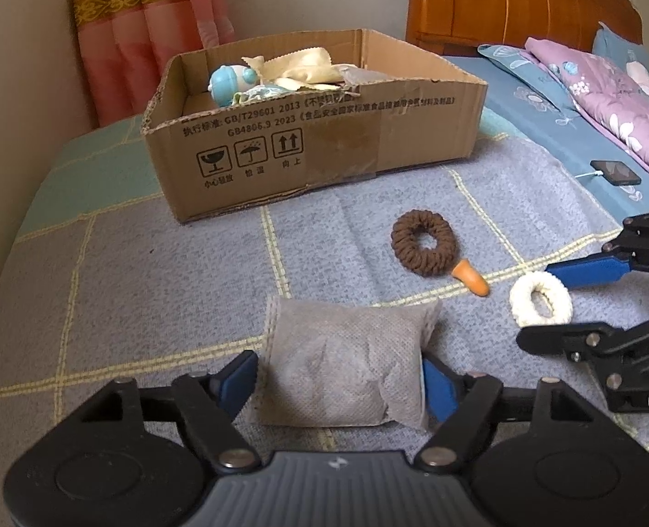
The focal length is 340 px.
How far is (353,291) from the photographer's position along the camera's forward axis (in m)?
0.189

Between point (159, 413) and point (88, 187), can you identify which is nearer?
point (159, 413)

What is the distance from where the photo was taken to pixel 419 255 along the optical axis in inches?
7.39

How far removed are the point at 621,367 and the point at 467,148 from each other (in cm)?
22.0

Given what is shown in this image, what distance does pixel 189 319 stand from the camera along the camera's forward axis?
7.02 inches

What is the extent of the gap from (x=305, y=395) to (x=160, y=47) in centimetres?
68.2

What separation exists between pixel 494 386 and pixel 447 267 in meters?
0.120

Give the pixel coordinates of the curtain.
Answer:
(148, 28)

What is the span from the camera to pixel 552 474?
4.5cm

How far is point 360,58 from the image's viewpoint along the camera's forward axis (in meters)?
0.408

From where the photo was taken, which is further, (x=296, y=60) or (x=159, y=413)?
(x=296, y=60)

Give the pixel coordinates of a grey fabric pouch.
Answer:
(346, 362)

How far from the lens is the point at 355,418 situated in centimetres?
13.1

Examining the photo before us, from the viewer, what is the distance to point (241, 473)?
0.056 metres

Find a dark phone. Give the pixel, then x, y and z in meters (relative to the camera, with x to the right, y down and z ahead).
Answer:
[616,172], at (0.609, -0.201, 0.504)

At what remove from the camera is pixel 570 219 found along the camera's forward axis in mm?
227

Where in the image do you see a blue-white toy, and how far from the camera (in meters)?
[229, 83], 0.296 meters

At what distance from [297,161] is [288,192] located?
2.6cm

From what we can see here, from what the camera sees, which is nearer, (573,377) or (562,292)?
(573,377)

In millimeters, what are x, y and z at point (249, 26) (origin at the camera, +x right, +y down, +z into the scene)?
(-237, -735, 857)

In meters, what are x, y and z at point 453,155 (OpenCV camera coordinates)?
(0.108, -0.092, 0.266)
